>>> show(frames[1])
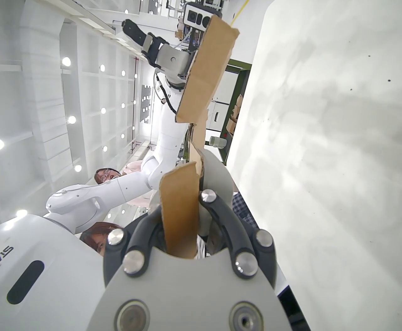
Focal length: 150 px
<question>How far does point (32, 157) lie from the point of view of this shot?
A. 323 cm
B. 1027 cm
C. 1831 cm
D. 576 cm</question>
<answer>A.</answer>
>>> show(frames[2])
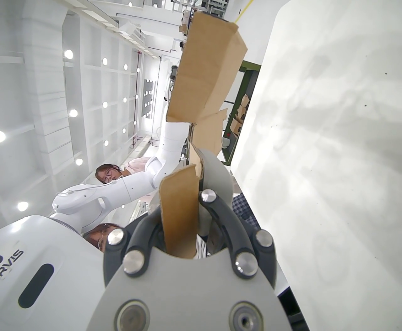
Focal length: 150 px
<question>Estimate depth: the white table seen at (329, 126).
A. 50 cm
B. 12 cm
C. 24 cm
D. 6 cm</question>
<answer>C.</answer>
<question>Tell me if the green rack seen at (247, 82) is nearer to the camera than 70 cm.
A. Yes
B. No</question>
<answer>B.</answer>
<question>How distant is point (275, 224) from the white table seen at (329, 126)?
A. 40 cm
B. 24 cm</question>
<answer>B.</answer>
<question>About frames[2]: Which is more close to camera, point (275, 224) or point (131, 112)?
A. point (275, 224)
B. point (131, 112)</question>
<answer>A.</answer>
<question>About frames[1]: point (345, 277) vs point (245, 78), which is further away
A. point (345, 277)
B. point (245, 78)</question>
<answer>B.</answer>
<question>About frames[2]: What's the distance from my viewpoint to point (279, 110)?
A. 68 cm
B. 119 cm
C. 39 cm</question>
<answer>C.</answer>
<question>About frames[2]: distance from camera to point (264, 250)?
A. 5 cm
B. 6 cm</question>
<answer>B.</answer>
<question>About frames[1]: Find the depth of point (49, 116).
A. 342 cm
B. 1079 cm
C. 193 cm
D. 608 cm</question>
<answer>A.</answer>
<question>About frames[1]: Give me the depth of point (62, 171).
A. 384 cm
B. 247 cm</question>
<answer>A.</answer>
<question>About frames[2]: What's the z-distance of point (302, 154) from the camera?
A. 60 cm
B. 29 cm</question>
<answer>B.</answer>
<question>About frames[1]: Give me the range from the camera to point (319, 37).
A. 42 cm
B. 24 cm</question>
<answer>B.</answer>
